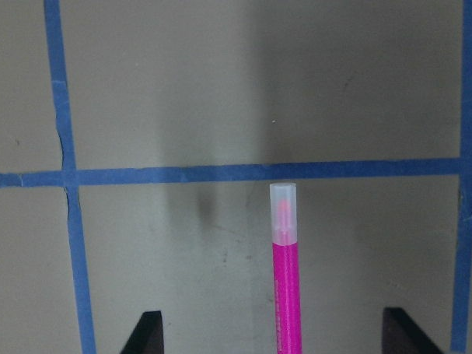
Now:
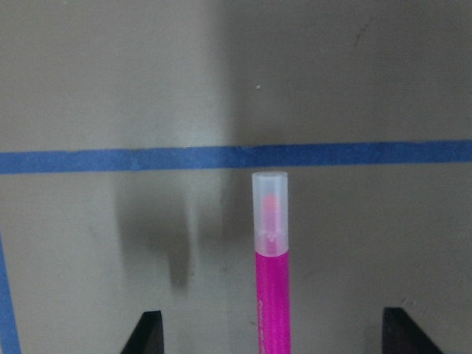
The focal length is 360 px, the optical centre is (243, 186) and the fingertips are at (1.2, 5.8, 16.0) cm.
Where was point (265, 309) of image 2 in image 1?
[280, 286]
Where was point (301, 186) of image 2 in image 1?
[306, 193]
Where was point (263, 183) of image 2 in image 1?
[277, 191]
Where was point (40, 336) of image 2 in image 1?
[108, 309]
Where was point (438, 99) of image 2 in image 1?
[408, 129]
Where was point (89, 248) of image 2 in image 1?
[148, 241]
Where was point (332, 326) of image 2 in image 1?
[334, 302]
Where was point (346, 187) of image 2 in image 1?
[341, 194]
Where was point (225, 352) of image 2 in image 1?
[249, 323]
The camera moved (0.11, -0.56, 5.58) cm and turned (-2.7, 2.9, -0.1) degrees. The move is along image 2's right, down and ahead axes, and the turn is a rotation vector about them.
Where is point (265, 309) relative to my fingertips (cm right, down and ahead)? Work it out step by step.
In image 1: (280, 286)
Lens distortion: small
With the camera's turn undone = (280, 286) rotated by (2.7, -2.9, 0.1) degrees = (261, 268)
Shift in y = 268 - 309 = -41 px
Pixels from centre = 268 - 186 = 82 px
Depth = (focal length * move down - pixels from centre * move ahead) / shift = (360 * (-0.56) - 82 * 5.58) / (-41) = (-201.6 - 457.56) / (-41) = -659.16 / (-41) = 16.1 cm
Right of the camera = (x - centre x) * depth / focal length = (265 - 243) * 16.1 / 360 = 1.0 cm
Down from the camera = (y - centre y) * depth / focal length = (309 - 186) * 16.1 / 360 = 5.5 cm
From the fingertips = (right, down, depth) - fingertips = (1.0, 5.5, 16.1) - (1.2, 5.8, 16.0) = (-0.2, -0.3, 0.1) cm
Between the fingers? yes
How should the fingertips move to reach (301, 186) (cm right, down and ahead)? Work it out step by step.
In image 1: (306, 193)
Lens distortion: small, but the parallax is too slight for a reliable depth
Depth by eye ~ 16.0 cm
Right of the camera = (x - centre x) * depth / focal length = (301 - 243) * 16.0 / 360 = 2.6 cm
Down from the camera = (y - centre y) * depth / focal length = (186 - 186) * 16.0 / 360 = 0.0 cm
From the fingertips = (right, down, depth) - fingertips = (2.6, 0.0, 16.0) - (1.2, 5.8, 16.0) = (1.4, -5.8, 0.0) cm
Between the fingers? no
